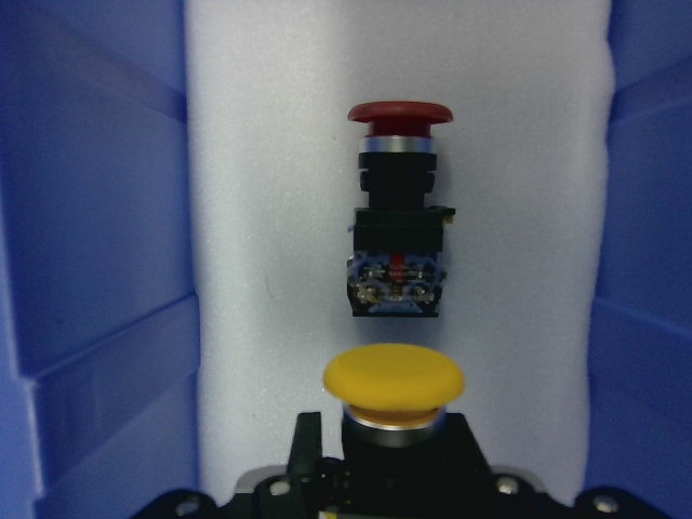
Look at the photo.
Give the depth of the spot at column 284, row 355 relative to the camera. Around 0.227 meters
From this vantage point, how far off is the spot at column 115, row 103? Around 0.160 meters
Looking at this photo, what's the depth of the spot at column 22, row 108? Around 0.119 meters
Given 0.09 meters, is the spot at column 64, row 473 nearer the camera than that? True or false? False
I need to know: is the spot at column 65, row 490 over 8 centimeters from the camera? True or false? True
